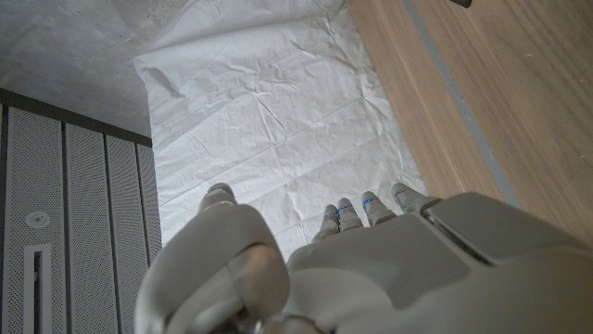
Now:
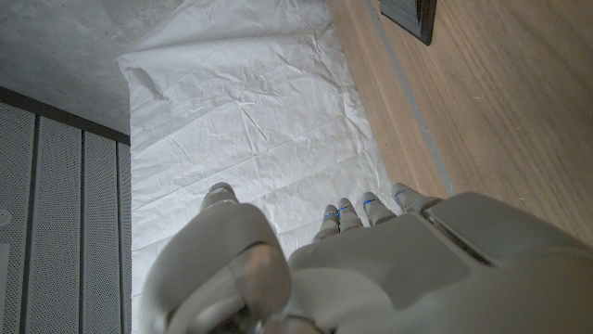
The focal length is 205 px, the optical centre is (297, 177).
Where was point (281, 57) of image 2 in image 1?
[294, 44]
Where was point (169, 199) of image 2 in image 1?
[193, 193]
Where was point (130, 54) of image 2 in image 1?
[144, 55]
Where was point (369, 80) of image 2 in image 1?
[390, 57]
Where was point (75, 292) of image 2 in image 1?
[111, 286]
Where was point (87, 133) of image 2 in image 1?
[108, 136]
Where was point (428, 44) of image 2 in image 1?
[467, 5]
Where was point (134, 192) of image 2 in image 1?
[160, 188]
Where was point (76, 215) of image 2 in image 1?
[105, 215]
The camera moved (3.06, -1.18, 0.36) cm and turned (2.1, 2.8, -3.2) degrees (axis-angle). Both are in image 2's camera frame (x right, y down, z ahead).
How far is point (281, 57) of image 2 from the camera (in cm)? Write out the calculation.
Match in image 1: (294, 44)
Lens distortion: small, but non-square pixels can throw off triangulation
Estimated depth: about 65.6 cm
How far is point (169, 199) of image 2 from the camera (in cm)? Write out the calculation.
Match in image 1: (193, 193)
Lens distortion: small
Corrected for the turn = (193, 193) rotated by (-2.1, -2.8, 3.2) degrees = (179, 195)
Parallax in x = 179 - 169 = 10 px
Pixels from centre = 179 - 297 = -118 px
Depth = (focal length * move right - pixels from centre * move ahead) / parallax = (205 * 3.06 - (-118) * 0.36) / 10 = (627.3 - (-42.48)) / 10 = 669.78 / 10 = 67.0 cm
